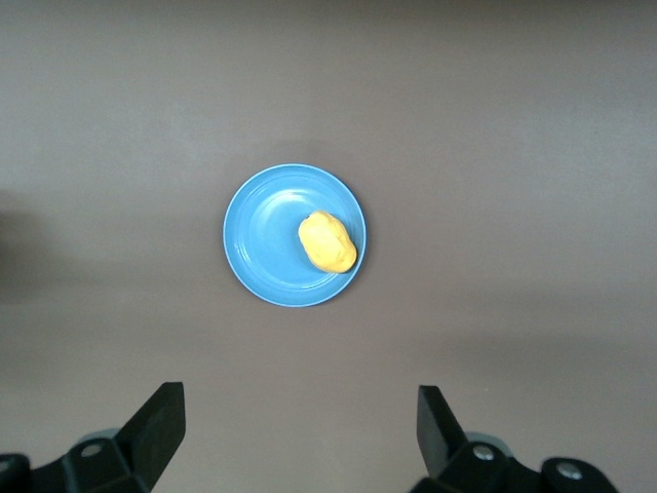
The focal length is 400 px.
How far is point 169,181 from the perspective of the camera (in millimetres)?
579

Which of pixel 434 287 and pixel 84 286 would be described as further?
pixel 84 286

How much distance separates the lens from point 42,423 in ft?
2.101

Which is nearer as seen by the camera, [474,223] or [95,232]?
[474,223]

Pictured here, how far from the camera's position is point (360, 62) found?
1.766ft

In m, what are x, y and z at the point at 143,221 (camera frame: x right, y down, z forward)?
(-0.280, -0.040, 0.589)

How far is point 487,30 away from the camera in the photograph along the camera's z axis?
521 mm

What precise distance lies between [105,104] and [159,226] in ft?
0.634

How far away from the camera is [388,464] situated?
599 millimetres

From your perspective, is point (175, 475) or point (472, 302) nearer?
point (472, 302)

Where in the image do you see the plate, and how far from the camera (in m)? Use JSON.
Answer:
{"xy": [266, 238], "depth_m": 0.568}

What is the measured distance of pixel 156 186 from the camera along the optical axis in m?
0.582

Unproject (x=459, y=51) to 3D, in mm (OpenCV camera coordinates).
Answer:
(171, -262, 527)

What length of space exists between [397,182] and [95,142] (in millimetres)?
445

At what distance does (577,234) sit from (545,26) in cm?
27.9

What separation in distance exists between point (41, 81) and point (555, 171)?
29.28 inches

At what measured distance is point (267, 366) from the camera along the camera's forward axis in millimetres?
598

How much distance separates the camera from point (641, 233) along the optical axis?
1.750 ft
